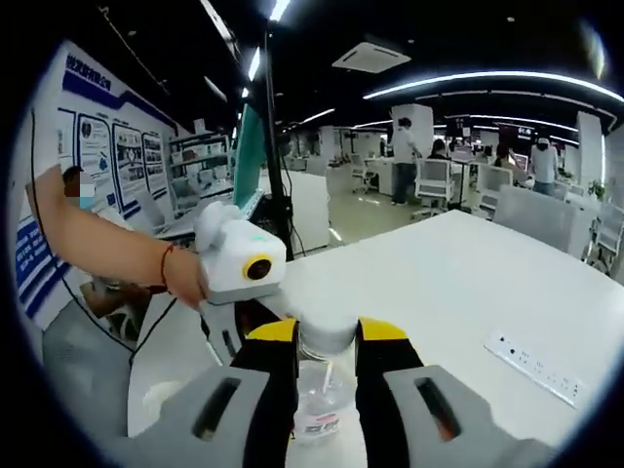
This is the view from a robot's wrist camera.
Say the depth of the spot at pixel x=257, y=136. Report lengths in m. No need to be exact.
Answer:
Around 0.5 meters
Give an estimate of the distance between the spot at pixel x=451, y=202 and the spot at pixel x=255, y=238. Report lengths in m. No need to be exact.
Answer:
Around 3.3 meters
How far back from the lens is the spot at pixel x=445, y=348? Report lengths in m. No need to be exact.
Answer:
Around 0.2 meters
Let me know the depth of the spot at pixel x=189, y=136. Report lengths in m. No need to be exact.
Answer:
Around 3.5 meters
